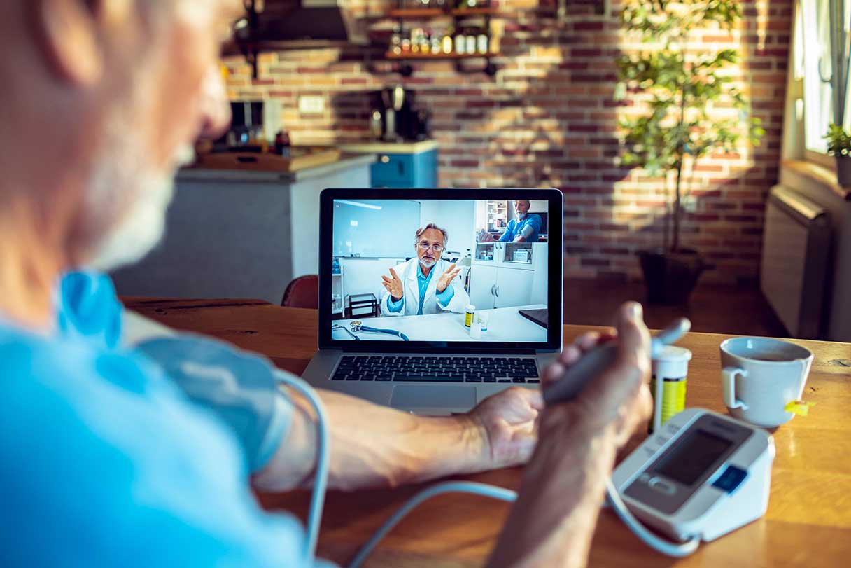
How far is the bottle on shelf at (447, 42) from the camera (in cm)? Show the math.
Endpoints: (446, 32), (449, 54)
Real span ≈ 14.2 cm
Apparent span = √((449 - 446)² + (54 - 32)²) = 22 px
Focal length ≈ 780 px
Depth = focal length · real span / apparent span = 780 · 14.2 / 22 = 503.5 cm
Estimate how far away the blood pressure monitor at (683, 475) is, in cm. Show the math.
Endpoints: (612, 475), (771, 475)
Real span ≈ 15.8 cm
Apparent span = 771 - 612 = 159 px
Depth = focal length · real span / apparent span = 780 · 15.8 / 159 = 77.5 cm
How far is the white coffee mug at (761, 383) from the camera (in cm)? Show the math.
Endpoints: (720, 358), (813, 358)
Real span ≈ 11.5 cm
Apparent span = 813 - 720 = 93 px
Depth = focal length · real span / apparent span = 780 · 11.5 / 93 = 96.5 cm
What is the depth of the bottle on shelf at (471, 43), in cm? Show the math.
Endpoints: (470, 34), (470, 54)
Real span ≈ 12.8 cm
Apparent span = 54 - 34 = 20 px
Depth = focal length · real span / apparent span = 780 · 12.8 / 20 = 499.2 cm
